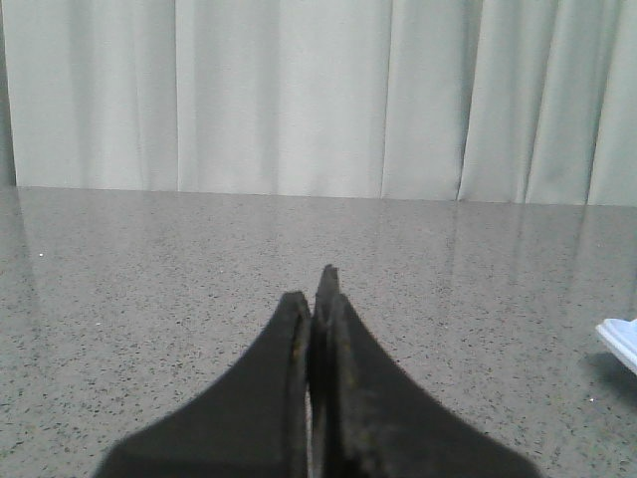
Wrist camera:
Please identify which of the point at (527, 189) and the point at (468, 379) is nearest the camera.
The point at (468, 379)
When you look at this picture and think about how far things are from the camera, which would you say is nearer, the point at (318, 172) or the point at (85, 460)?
The point at (85, 460)
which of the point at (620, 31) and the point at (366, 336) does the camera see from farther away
The point at (620, 31)
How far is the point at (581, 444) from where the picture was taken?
Approx. 9.8in
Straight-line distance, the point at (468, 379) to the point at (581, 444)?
Approx. 2.7in
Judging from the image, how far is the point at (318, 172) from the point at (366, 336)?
Approx. 25.7in
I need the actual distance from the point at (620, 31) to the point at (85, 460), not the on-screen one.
Approx. 31.2in
